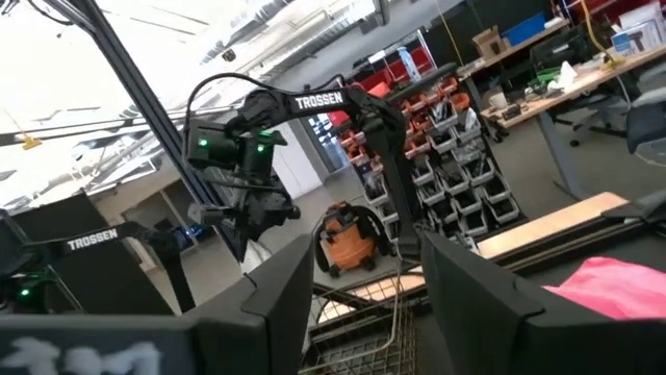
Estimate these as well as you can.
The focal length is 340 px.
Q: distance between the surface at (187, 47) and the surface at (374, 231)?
9.8 ft or so.

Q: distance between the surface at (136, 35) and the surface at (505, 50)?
12.9 ft or so.

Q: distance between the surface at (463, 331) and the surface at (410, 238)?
1.9 ft or so.

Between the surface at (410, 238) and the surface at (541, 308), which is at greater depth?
Farther: the surface at (410, 238)

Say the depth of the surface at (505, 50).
It's roughly 12.4 ft from the lens.

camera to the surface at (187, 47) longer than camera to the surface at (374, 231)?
yes

